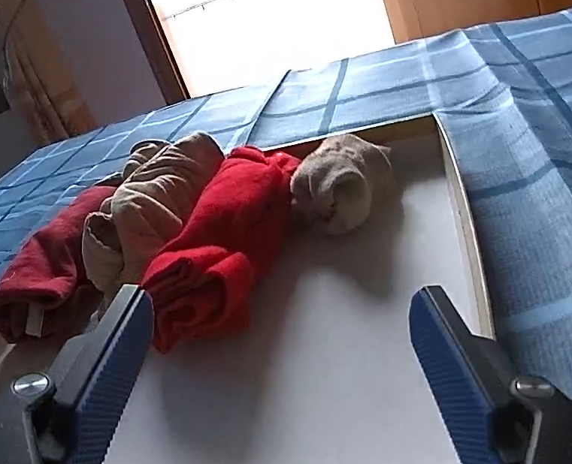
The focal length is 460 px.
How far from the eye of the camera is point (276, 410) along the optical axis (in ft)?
0.619

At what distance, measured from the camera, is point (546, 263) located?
19.8 cm

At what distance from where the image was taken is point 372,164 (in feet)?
0.899

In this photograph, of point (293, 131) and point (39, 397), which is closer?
point (39, 397)

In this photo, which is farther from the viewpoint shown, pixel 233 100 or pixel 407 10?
pixel 407 10

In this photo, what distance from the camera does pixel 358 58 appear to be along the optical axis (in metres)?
0.576

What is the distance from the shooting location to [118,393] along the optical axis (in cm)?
9.1

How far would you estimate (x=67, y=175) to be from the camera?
1.881 feet

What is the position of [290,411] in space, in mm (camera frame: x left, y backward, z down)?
(-2, -186, 77)

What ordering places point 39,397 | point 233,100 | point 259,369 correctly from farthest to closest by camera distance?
1. point 233,100
2. point 259,369
3. point 39,397

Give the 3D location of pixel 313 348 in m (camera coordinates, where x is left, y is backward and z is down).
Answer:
(-0.013, -0.211, 0.055)

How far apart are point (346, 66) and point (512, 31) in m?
0.222

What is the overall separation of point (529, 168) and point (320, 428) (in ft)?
0.648

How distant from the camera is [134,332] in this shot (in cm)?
10.5

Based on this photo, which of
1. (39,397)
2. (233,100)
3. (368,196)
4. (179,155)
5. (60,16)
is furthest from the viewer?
(60,16)

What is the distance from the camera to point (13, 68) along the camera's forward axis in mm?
1113

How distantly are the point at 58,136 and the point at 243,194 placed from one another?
119.8 cm

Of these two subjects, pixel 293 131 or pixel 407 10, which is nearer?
pixel 293 131

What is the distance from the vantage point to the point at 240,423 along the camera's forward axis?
0.188m

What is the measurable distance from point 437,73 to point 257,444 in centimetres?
39.8

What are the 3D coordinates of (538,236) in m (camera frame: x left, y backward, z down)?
(-0.129, -0.213, 0.006)

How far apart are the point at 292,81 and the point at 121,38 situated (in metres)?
0.910

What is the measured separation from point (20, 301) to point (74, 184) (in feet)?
0.995
